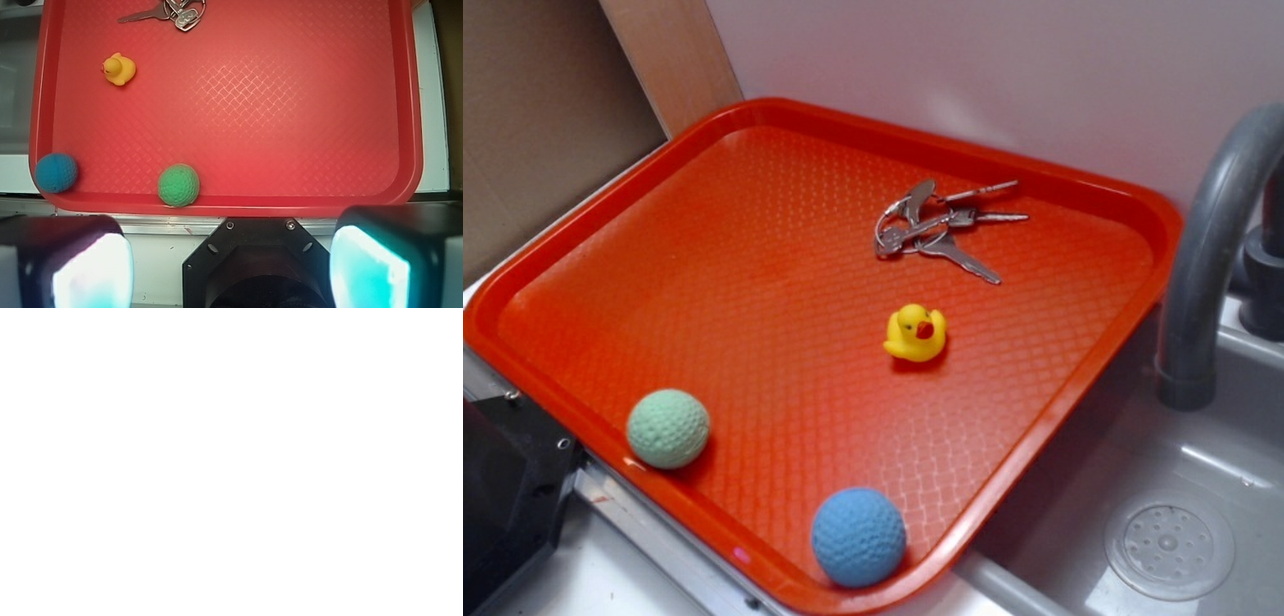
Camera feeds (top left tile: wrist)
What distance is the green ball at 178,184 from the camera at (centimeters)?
approx. 25cm
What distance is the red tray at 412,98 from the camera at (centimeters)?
approx. 27cm
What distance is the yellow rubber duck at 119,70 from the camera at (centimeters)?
approx. 28cm
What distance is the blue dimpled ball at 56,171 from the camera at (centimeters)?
approx. 26cm
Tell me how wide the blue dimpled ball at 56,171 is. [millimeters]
approx. 40mm
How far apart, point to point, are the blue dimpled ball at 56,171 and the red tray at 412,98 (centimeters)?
approx. 37cm
